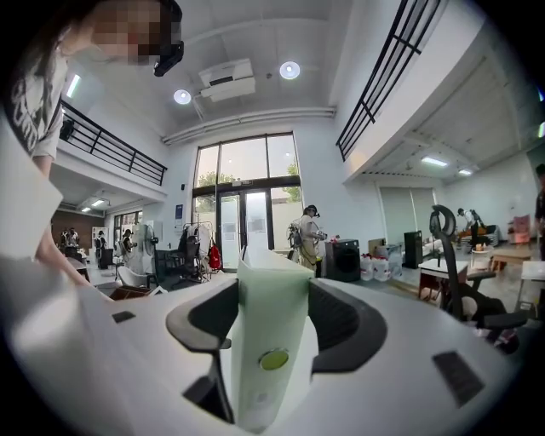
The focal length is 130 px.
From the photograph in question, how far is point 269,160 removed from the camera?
378.2 cm

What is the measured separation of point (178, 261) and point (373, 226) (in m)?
5.434

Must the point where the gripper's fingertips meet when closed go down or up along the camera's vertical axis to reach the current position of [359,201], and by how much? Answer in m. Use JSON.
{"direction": "up", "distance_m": 0.411}

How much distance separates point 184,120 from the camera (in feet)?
12.134

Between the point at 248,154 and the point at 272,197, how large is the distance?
1.678 meters

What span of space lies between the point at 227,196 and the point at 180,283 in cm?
262.3

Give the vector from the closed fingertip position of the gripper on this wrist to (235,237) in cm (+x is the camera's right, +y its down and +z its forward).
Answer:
(-102.9, 58.3, 338.9)

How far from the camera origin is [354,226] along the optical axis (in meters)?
2.960

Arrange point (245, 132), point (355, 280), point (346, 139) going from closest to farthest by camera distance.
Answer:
point (355, 280), point (346, 139), point (245, 132)

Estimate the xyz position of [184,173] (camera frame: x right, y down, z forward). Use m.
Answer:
(-2.912, -1.373, 3.645)

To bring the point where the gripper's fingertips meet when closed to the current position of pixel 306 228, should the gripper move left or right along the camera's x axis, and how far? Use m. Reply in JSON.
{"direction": "right", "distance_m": 0.534}

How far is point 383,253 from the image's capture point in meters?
2.426

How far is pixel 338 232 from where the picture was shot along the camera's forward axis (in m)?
2.974

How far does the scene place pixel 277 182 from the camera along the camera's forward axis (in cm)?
360.6

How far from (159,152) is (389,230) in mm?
7768

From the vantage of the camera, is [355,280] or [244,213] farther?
[244,213]

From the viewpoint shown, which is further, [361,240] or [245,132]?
[245,132]

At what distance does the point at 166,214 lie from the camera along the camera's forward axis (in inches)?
135.88

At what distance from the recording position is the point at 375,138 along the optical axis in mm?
1645

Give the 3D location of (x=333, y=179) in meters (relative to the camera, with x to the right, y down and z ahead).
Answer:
(1.665, -0.965, 3.219)

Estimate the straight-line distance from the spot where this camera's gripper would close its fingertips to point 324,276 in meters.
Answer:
3.065

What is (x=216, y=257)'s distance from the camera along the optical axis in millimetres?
3027

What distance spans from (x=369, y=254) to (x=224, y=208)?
12.703 feet

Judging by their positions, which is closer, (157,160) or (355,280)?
(355,280)

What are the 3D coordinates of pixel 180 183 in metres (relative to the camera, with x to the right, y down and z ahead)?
(-3.008, -1.018, 3.590)

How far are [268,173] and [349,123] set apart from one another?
8.441ft

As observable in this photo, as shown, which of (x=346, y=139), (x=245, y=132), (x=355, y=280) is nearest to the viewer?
(x=355, y=280)
